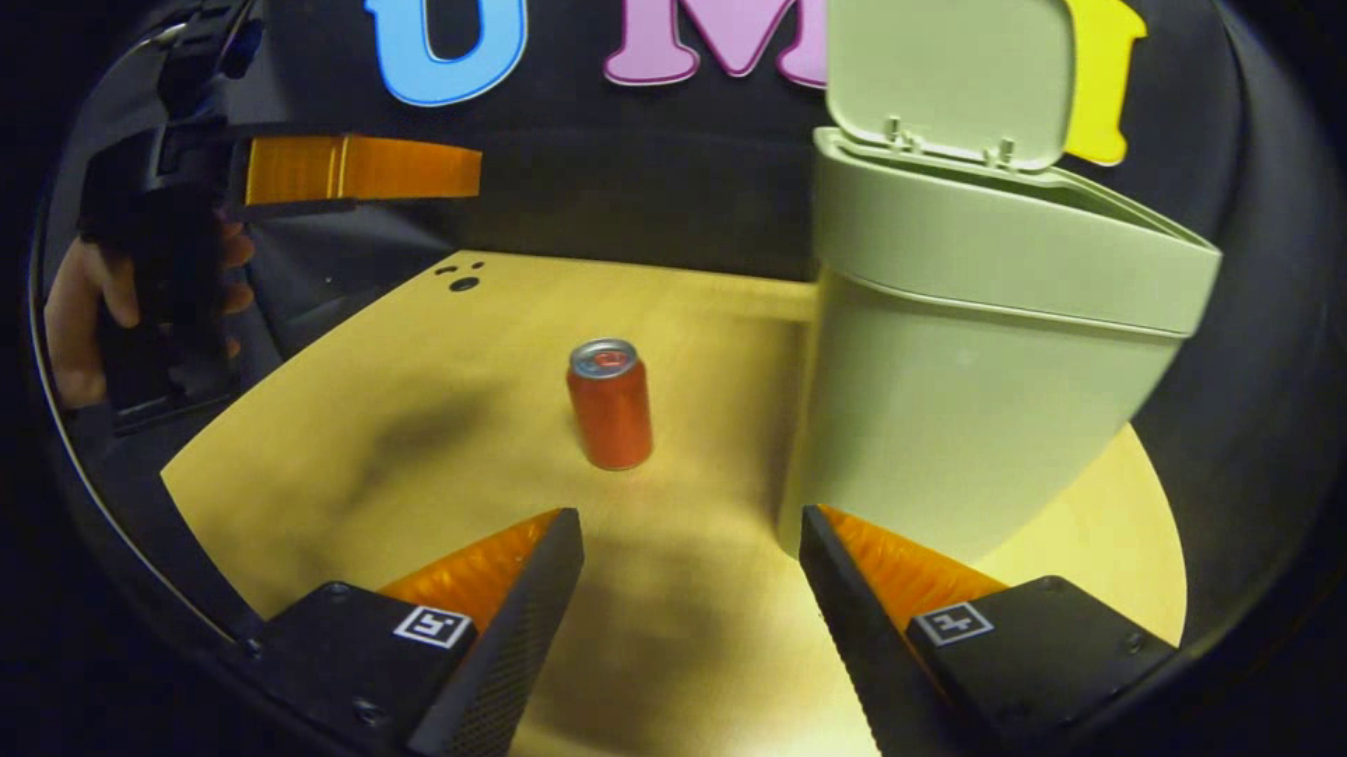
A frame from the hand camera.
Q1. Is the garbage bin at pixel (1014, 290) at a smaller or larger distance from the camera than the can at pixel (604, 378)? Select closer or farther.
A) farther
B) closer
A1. B)

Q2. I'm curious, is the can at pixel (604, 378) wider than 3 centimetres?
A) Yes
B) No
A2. A)

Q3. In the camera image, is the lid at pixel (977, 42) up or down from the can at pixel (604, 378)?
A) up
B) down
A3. A)

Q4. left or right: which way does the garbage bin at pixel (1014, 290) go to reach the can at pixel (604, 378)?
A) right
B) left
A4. B)

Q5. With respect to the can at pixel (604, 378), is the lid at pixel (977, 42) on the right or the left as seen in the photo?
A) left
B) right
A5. B)

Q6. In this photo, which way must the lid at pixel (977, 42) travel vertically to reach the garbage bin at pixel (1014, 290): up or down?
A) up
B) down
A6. B)

